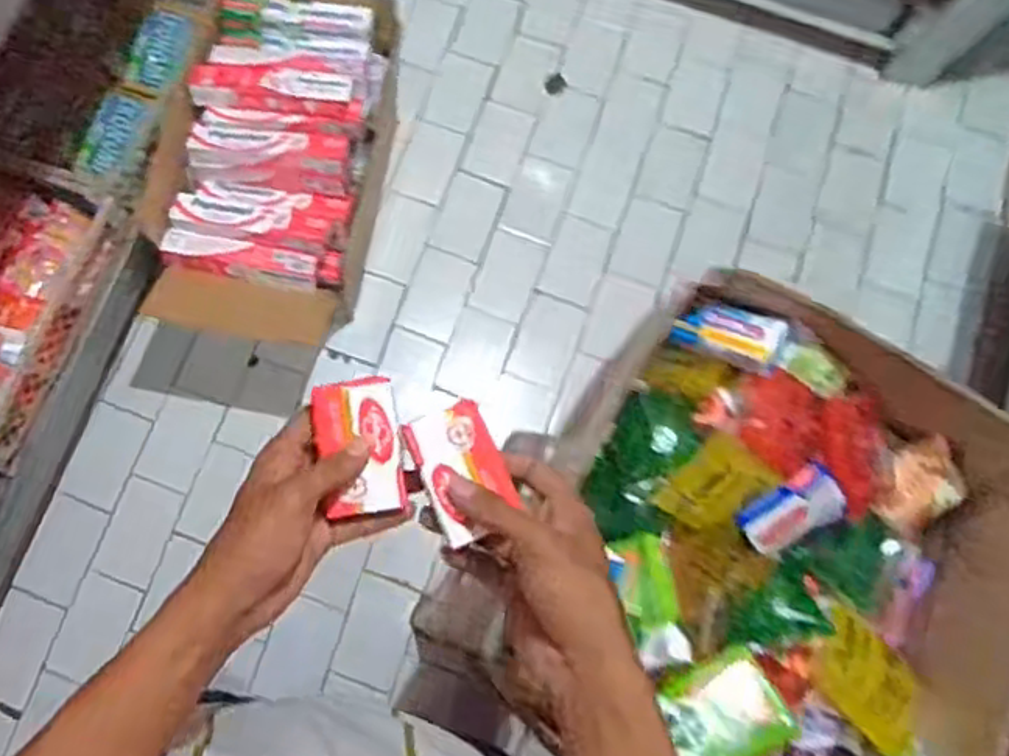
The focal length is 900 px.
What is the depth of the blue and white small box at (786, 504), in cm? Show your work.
Opposite edges: (747, 544), (838, 483)
Physical span ≈ 7.8 cm
Span in pixels = √((838 - 747)² + (544 - 483)²) = 110 px
Depth = focal length × physical span / span in pixels = 900 × 7.8 / 110 = 63.8 cm
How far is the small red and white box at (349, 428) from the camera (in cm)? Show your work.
Opposite edges: (351, 380), (369, 520)
Physical span ≈ 8.4 cm
Span in pixels = √((369 - 351)² + (520 - 380)²) = 141 px
Depth = focal length × physical span / span in pixels = 900 × 8.4 / 141 = 53.6 cm
